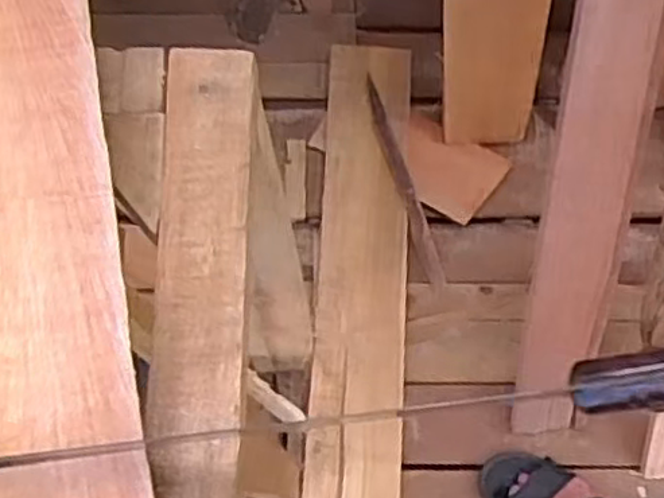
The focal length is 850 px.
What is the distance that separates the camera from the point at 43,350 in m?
0.387

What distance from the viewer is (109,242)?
1.328 ft

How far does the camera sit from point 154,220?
0.451m

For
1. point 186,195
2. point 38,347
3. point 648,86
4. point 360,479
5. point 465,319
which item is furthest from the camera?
point 465,319

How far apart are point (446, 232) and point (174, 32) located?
0.538m

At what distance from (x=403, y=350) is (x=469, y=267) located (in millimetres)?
157

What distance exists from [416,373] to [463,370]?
2.67 inches

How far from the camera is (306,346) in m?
1.110

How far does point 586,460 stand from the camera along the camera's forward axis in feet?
3.723

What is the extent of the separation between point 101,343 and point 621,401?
0.751 ft

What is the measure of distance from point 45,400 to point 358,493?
778mm

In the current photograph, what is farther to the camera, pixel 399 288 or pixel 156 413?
pixel 399 288

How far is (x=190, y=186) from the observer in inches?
18.07

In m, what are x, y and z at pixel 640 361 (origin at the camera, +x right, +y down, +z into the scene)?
(0.103, 0.038, 0.285)

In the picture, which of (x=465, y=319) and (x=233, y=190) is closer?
(x=233, y=190)

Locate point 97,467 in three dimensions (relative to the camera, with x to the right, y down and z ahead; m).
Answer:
(-0.104, 0.097, 0.375)

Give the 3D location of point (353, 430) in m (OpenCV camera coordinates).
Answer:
(0.029, 0.240, 1.125)

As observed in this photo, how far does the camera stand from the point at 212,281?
44.2 cm

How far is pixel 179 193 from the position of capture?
0.457 m

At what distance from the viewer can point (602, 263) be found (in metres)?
0.952

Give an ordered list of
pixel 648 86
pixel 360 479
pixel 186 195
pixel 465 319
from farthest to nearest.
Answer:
1. pixel 465 319
2. pixel 360 479
3. pixel 648 86
4. pixel 186 195

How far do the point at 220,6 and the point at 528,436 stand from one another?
821 millimetres

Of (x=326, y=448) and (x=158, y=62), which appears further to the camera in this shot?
(x=326, y=448)
